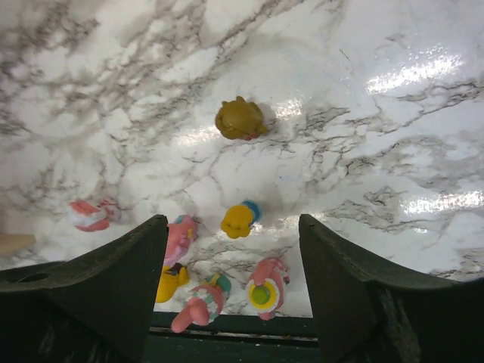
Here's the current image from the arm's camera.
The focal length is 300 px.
Should the hand be moved left or right to match up with the pink toy located at (182, 231)?
[1] right
[2] left
Answer:
2
In a straight line, how far is the yellow-haired figurine located at (239, 120) from the fingertips?
[1] 36.3cm
[2] 8.0cm
[3] 13.2cm
[4] 21.9cm
Answer:
3
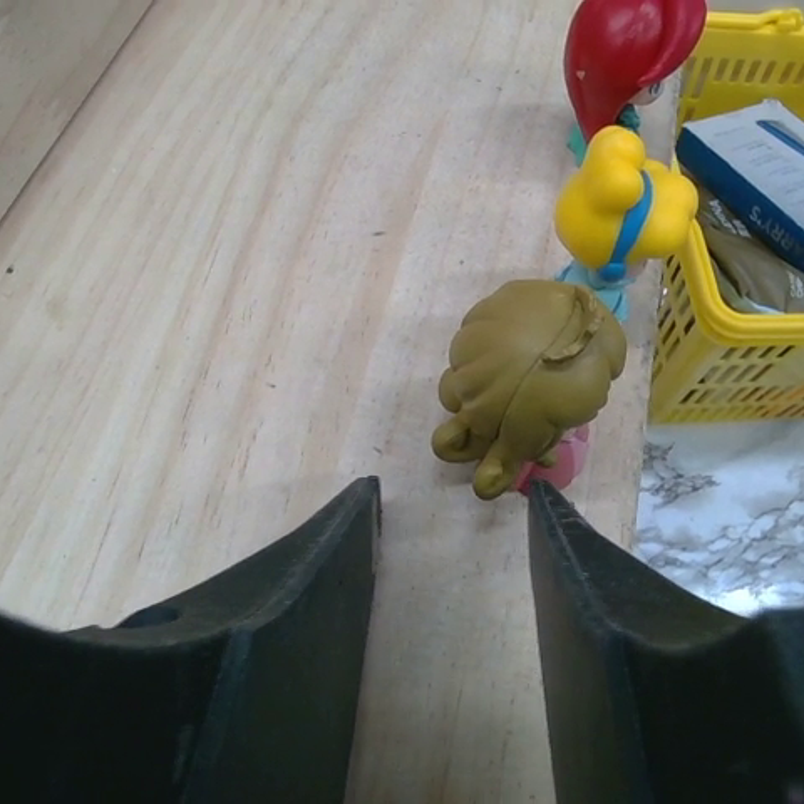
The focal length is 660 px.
Should the hand be moved left or right to match up with the red toy located at (627, 46)?
[1] right
[2] left
Answer:
1
In a straight line, how far is the yellow-haired toy located at (627, 210) from the fingertips?
[1] 3.6cm
[2] 7.4cm
[3] 5.2cm
Answer:
2
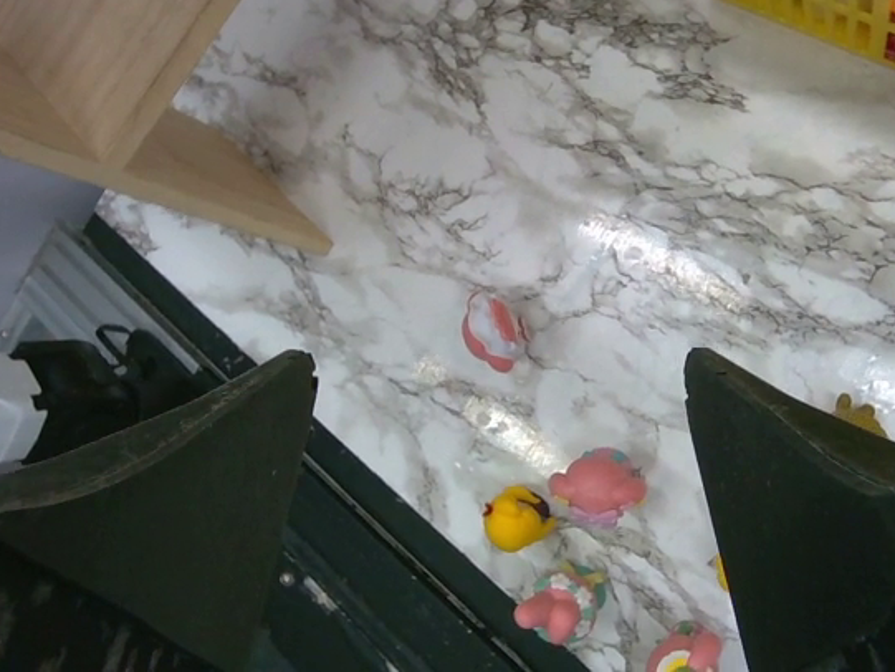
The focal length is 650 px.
Should the hand be moved left or right to match up with the pink toy located at (601, 485)?
[1] right
[2] left
Answer:
1
In a straight line, how far is the yellow-haired figurine located at (520, 522) from the fingertips?
[1] 49.2cm
[2] 29.4cm
[3] 82.3cm
Answer:
2
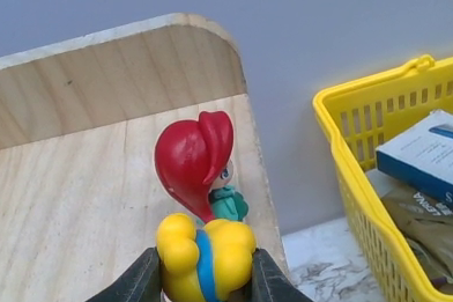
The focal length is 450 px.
In a straight line, how far is the yellow toy located at (207, 260) from the fingertips?
Answer:
2.2cm
